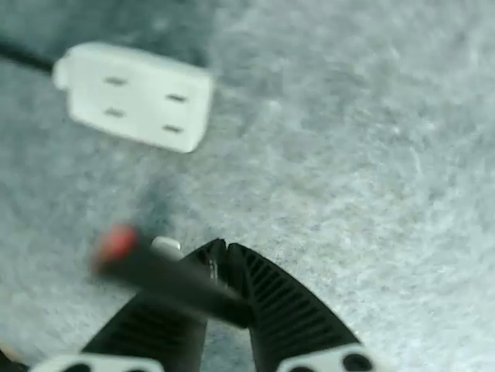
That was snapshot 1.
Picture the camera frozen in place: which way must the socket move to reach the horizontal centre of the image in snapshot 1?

Right

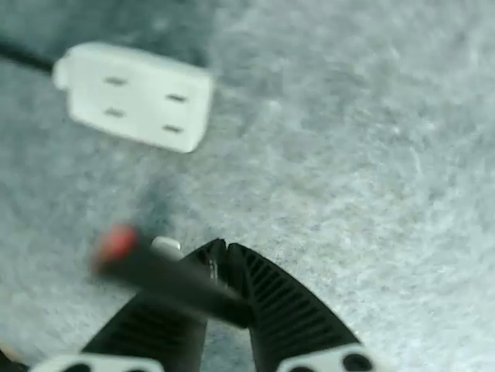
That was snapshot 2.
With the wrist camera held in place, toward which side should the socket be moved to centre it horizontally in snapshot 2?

Right

